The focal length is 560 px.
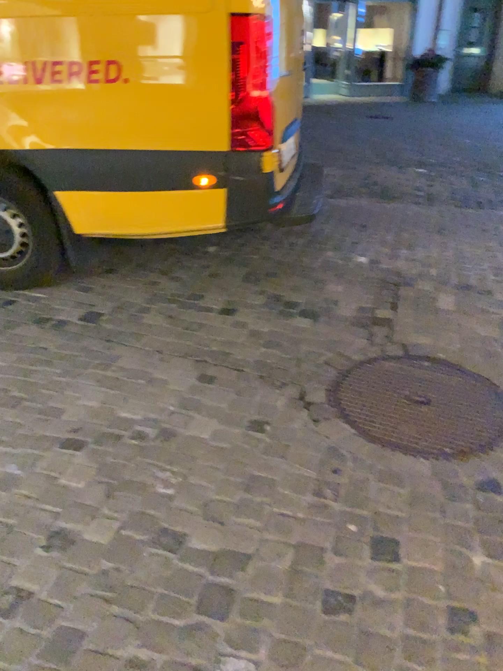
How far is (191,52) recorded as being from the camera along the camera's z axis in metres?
2.48

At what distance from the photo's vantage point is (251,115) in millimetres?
2572

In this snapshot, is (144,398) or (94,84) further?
(94,84)

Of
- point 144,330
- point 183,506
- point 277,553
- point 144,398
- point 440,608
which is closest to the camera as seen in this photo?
point 440,608

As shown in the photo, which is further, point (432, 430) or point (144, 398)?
point (144, 398)

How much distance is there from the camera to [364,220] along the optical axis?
442 cm

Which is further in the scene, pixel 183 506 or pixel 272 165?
pixel 272 165

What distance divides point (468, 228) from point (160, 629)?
3806mm

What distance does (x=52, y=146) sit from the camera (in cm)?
275

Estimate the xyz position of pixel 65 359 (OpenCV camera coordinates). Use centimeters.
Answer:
(-85, 14, 255)

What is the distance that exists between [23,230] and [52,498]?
1.81 m

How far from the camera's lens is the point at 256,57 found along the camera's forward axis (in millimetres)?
2445

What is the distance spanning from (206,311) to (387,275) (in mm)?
1176

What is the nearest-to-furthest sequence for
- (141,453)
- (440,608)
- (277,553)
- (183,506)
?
1. (440,608)
2. (277,553)
3. (183,506)
4. (141,453)

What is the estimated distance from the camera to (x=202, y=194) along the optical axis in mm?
2785

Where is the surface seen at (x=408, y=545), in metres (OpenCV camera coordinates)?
(0.45, 0.62, 1.60)

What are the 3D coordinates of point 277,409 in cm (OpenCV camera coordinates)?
(11, 32, 222)

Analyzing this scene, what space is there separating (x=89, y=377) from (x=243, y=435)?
783 millimetres

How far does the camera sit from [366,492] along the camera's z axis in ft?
5.89

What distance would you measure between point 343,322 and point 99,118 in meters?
1.56

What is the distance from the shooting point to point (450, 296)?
10.3 ft

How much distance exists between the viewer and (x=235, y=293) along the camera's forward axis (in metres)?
3.16

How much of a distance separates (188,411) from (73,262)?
61.1 inches
